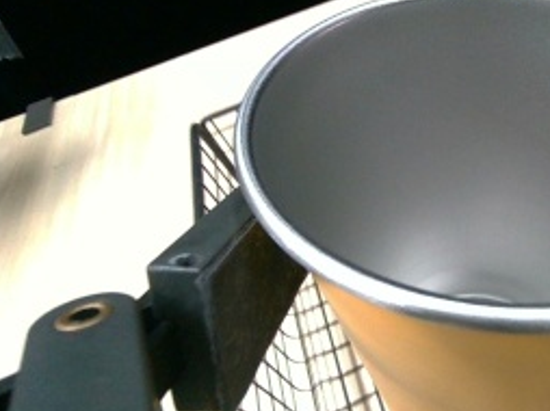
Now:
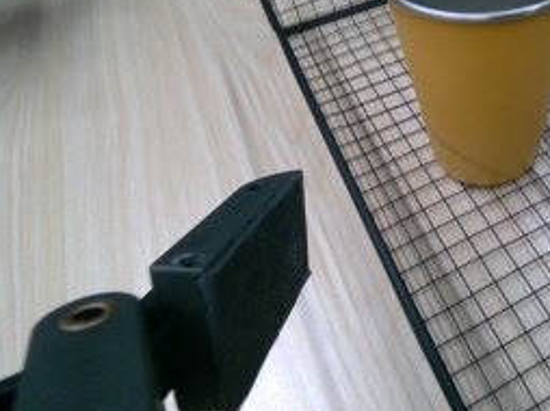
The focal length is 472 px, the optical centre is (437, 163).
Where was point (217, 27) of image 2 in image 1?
[206, 196]
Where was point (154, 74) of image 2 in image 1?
[126, 267]
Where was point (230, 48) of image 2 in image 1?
hidden
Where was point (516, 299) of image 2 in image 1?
out of view
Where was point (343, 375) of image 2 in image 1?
out of view
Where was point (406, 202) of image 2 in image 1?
out of view
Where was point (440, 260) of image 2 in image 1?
out of view
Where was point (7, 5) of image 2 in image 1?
[5, 165]
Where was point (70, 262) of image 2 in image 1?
out of view
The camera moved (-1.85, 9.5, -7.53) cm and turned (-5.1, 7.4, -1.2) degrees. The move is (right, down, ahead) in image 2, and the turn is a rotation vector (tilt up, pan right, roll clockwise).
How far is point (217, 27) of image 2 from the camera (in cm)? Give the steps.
Match in image 1: (206, 196)
Lens distortion: small
Without the rotation = (206, 196) rotated by (5.1, -7.4, 1.2) degrees = (125, 149)
Parallax in y = 149 − 27 = 122 px
Pixels from centre = 149 − 163 = -14 px
Depth = (focal length × move down − pixels from centre × move ahead) ÷ parallax = (472 × 9.5 − (-14) × (-7.53)) ÷ 122 = (4484 − 105.42) ÷ 122 = 4378.58 ÷ 122 = 35.9 cm
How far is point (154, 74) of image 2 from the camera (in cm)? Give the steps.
Match in image 1: (126, 267)
Lens distortion: small
Without the rotation = (126, 267) rotated by (5.1, -7.4, 1.2) degrees = (34, 224)
Parallax in y = 224 − 74 = 150 px
Pixels from centre = 224 − 163 = 61 px
Depth = (focal length × move down − pixels from centre × move ahead) ÷ parallax = (472 × 9.5 − 61 × (-7.53)) ÷ 150 = (4484 − (-459.33)) ÷ 150 = 4943.33 ÷ 150 = 33.0 cm
